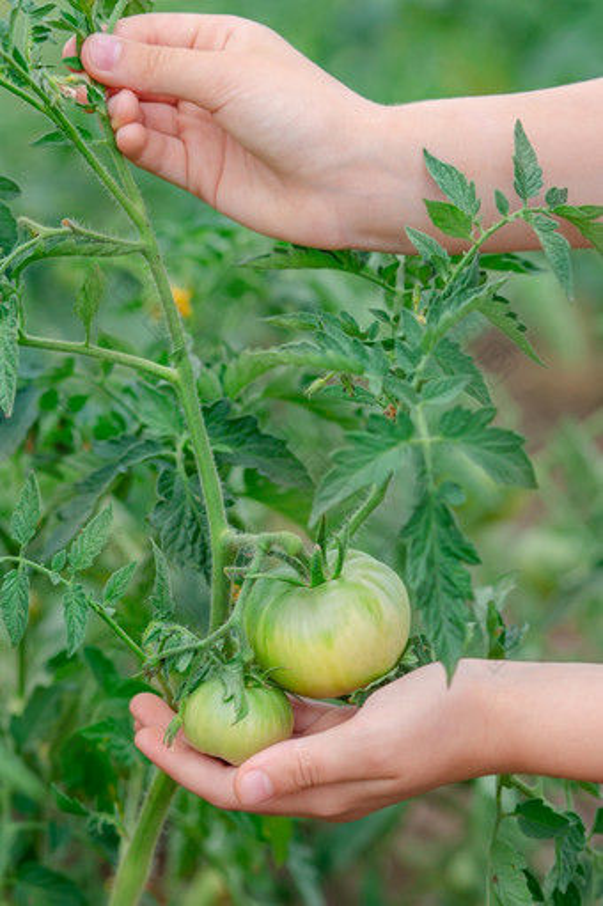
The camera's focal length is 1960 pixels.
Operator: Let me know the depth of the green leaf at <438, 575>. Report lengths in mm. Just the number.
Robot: 773
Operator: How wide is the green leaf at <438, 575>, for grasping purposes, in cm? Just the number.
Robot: 2.9
